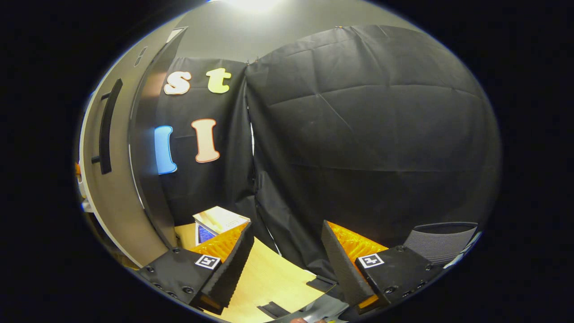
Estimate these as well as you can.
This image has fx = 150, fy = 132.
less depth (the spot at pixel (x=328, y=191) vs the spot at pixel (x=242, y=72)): the spot at pixel (x=328, y=191)
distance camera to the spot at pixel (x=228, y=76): 32.2 in
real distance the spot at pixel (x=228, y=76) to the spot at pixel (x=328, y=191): 44.5 in
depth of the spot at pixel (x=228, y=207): 36.5 in
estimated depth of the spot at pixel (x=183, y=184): 26.3 in
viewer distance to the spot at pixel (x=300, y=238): 33.0 in
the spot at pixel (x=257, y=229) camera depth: 38.5 in
